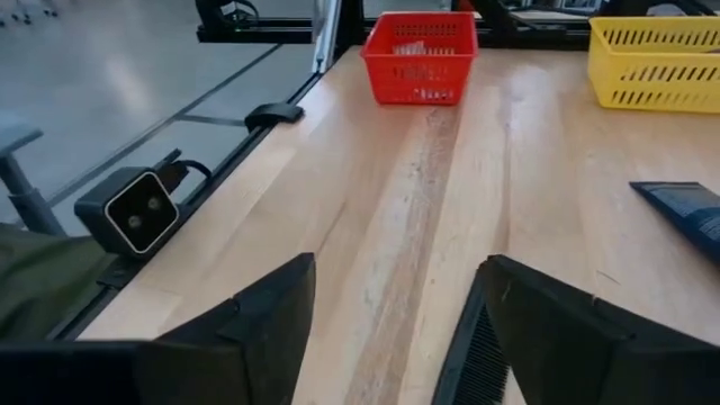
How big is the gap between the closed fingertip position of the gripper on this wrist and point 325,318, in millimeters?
112

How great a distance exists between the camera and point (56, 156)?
1.859 metres

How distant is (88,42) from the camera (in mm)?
3375

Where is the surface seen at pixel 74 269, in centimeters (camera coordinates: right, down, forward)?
(-37.1, 8.1, 47.2)

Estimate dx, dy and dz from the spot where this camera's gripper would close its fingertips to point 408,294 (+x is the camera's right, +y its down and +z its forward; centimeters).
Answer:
(1.8, 3.3, 10.6)

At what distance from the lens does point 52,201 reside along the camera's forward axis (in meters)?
1.564

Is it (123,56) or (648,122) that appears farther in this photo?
(123,56)

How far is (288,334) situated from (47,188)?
6.928 feet

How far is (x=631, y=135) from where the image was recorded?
322mm

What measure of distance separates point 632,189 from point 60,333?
39.0cm

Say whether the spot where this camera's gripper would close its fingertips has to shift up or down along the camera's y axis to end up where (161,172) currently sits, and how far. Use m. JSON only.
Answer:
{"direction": "up", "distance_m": 0.042}

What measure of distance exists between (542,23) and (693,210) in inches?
14.83

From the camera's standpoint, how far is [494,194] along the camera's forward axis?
0.906 ft

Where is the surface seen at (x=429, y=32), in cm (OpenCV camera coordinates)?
(8.5, -21.8, 45.7)

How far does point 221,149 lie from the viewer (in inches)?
70.62

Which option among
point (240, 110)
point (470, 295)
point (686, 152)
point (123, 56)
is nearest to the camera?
point (470, 295)

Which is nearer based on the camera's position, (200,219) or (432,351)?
(432,351)

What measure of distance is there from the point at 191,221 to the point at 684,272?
0.324 metres

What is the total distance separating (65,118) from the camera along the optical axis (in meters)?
2.200

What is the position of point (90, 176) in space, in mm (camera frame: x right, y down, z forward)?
(-1259, -144, 1699)

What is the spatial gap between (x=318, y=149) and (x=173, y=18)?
4.407m

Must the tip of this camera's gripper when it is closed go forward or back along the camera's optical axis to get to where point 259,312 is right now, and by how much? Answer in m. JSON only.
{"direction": "back", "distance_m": 0.040}

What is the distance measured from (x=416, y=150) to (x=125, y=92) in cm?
273.6

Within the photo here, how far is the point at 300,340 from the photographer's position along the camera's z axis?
0.297ft

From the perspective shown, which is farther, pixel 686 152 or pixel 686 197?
pixel 686 152

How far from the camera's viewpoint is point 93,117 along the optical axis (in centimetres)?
217.5

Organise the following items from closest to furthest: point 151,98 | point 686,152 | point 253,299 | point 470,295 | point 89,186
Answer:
point 253,299 < point 470,295 < point 686,152 < point 89,186 < point 151,98
